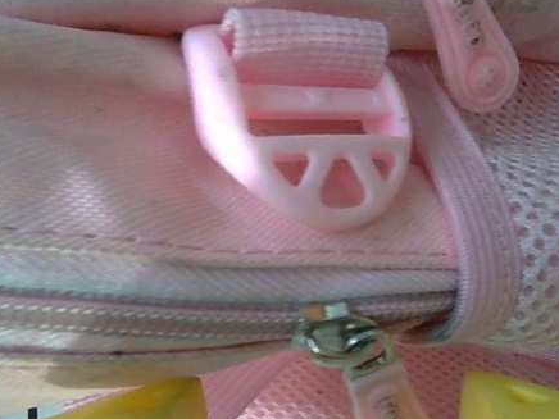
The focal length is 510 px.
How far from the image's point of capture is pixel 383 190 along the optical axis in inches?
3.22

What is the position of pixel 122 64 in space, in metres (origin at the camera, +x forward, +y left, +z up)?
(0.082, 0.025, 0.023)

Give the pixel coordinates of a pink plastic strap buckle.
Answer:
[307,119]

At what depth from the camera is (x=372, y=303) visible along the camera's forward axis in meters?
0.078

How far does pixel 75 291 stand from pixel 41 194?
0.014 meters

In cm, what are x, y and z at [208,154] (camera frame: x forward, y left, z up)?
(8.2, 1.1, 0.9)

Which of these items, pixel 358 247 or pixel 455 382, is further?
pixel 455 382

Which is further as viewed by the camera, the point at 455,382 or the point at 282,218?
the point at 455,382

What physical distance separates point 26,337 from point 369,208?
52mm

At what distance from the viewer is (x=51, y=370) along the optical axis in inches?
2.82

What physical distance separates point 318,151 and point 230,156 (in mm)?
14

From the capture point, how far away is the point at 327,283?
0.255 feet

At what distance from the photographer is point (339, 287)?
7.8 centimetres

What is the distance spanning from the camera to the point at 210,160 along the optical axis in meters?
0.082

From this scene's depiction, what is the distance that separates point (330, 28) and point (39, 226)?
2.08 inches

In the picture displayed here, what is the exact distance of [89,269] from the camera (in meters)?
0.069

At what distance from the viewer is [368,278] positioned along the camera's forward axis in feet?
0.259
